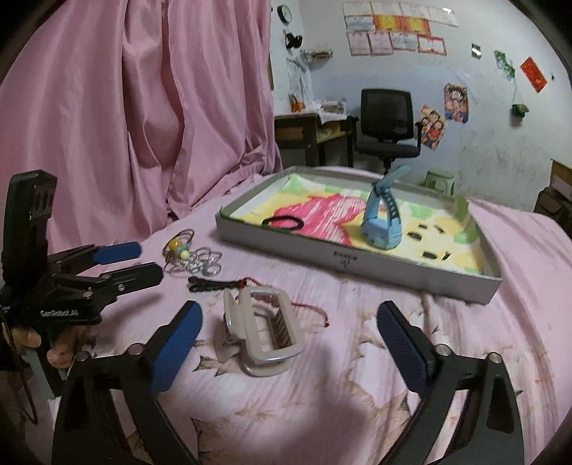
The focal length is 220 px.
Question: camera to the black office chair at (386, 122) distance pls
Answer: Seen from the camera, the black office chair at (386, 122) lies at a depth of 1489 millimeters.

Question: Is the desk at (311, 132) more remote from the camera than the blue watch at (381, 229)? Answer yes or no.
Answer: yes

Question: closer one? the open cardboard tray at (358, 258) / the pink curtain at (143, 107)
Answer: In the depth comparison of the open cardboard tray at (358, 258) and the pink curtain at (143, 107), the closer one is the open cardboard tray.

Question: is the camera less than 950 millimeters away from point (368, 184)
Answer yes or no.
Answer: yes

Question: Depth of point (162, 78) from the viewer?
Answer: Seen from the camera, point (162, 78) lies at a depth of 411 millimeters.

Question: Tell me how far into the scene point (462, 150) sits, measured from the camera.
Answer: Point (462, 150) lies at roughly 1415 millimeters from the camera.

